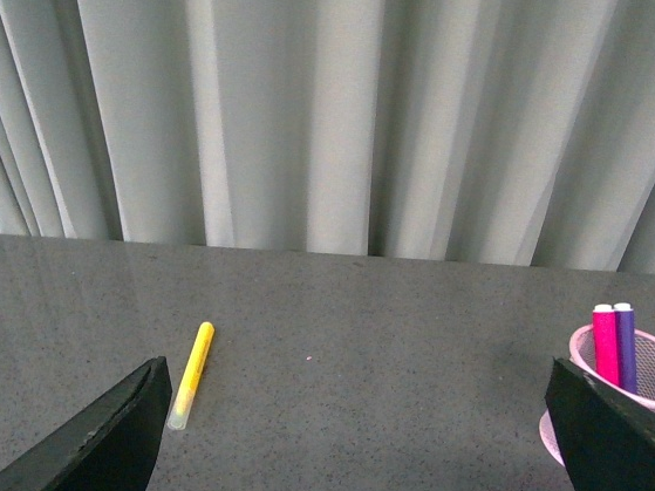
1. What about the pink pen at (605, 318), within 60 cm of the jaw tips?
Yes.
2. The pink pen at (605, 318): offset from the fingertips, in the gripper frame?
Right by 22.2 cm, then down by 13.9 cm, then forward by 22.2 cm.
